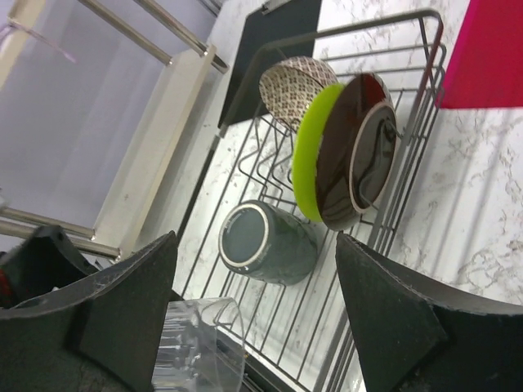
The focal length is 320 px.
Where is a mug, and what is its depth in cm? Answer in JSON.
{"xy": [265, 242], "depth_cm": 32.7}
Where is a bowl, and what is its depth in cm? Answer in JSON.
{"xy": [296, 86], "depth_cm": 41.2}
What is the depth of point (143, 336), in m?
0.105
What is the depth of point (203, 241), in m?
0.569
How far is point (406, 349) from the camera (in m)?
0.079
